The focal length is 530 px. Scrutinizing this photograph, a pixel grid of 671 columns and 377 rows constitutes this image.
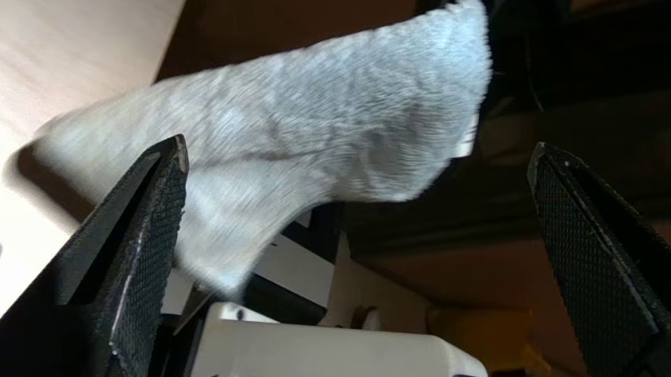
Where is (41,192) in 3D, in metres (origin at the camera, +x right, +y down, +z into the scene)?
(-0.211, 0.003, 0.368)

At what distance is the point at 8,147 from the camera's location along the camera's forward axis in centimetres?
35.7

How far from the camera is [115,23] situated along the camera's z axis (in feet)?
1.469

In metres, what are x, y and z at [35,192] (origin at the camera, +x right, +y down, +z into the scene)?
(-0.213, 0.003, 0.364)

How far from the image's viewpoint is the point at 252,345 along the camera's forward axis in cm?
42.6

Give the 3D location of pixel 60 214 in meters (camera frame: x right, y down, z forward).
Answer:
(-0.200, 0.018, 0.374)

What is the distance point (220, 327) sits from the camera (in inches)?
18.07

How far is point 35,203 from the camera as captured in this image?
1.187 feet

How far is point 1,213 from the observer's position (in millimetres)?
343

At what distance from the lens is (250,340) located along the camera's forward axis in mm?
430

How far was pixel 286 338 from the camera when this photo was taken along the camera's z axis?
40.9cm

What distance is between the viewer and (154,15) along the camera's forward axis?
1.586ft
